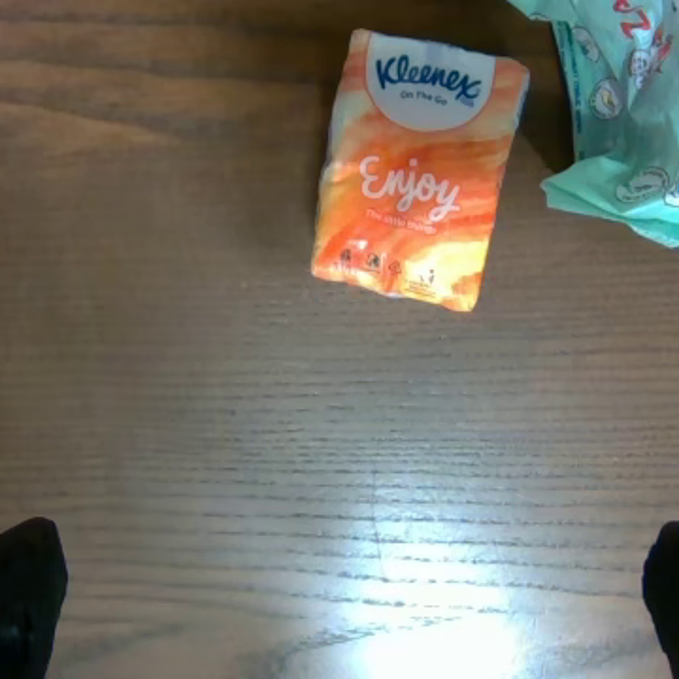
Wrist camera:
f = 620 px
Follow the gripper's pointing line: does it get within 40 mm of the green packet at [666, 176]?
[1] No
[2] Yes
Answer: [1] No
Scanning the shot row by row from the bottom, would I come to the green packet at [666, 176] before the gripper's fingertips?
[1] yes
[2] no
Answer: [2] no
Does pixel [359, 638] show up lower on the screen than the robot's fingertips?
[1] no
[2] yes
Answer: [2] yes
